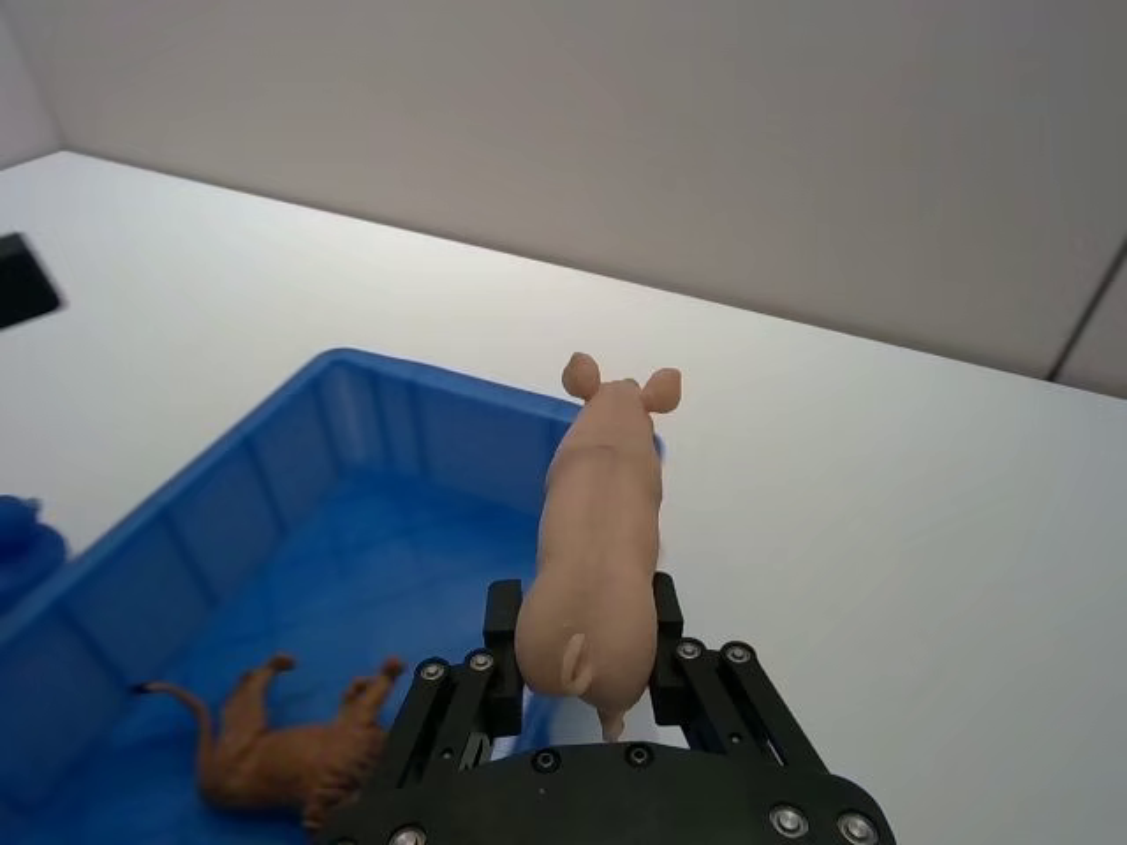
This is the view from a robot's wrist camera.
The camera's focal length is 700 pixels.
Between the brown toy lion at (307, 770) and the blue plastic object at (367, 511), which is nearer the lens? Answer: brown toy lion
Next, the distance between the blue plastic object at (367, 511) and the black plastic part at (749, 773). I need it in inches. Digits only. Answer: 11.4
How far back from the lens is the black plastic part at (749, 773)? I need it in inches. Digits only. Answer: 3.7
